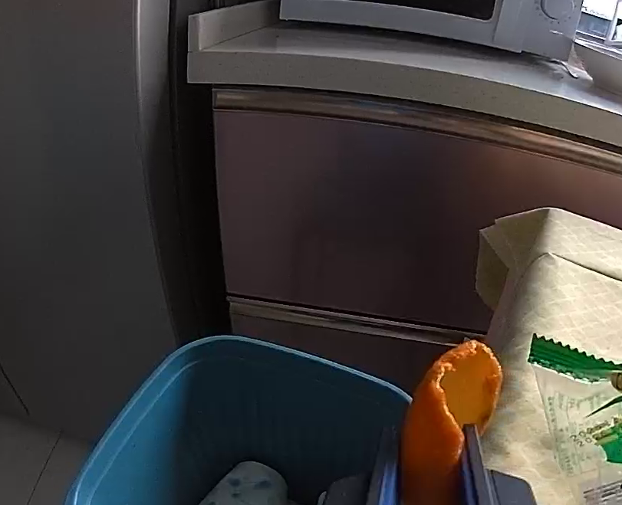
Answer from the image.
Pixel (60,428) closer than 20 inches to the lens? Return a boolean.
Answer: False
Determine whether pixel (422,415) is positioned farther from the camera than pixel (482,223). Return a boolean.
Answer: False
From the camera, how far is pixel (356,179) in inches?
Answer: 22.6 inches.
what depth is pixel (458,176) at
Use inches.
Answer: 21.1 inches.
Distance of pixel (242,261) from the lens in inches?
Answer: 27.1 inches.
